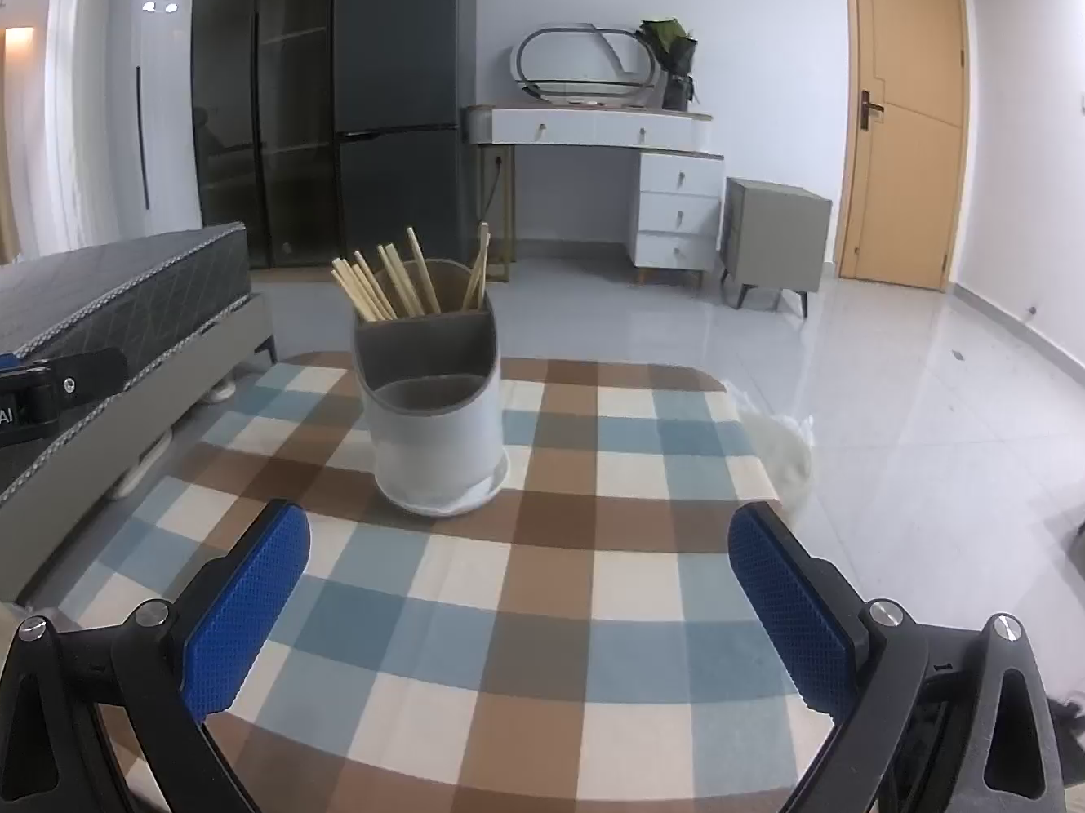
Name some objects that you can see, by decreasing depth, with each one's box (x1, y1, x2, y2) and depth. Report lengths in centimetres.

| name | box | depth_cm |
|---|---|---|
| black flower bouquet | [638, 19, 697, 111] | 180.2 |
| gray nightstand | [721, 179, 831, 318] | 165.4 |
| white utensil holder | [353, 260, 508, 517] | 36.0 |

